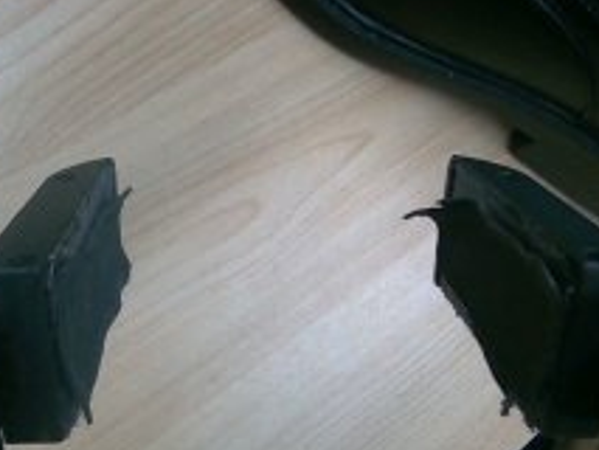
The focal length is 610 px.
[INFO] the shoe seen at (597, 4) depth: 7.1 inches.
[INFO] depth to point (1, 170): 6.9 inches.
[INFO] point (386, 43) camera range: 8.3 inches.
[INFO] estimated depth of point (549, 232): 3.3 inches.
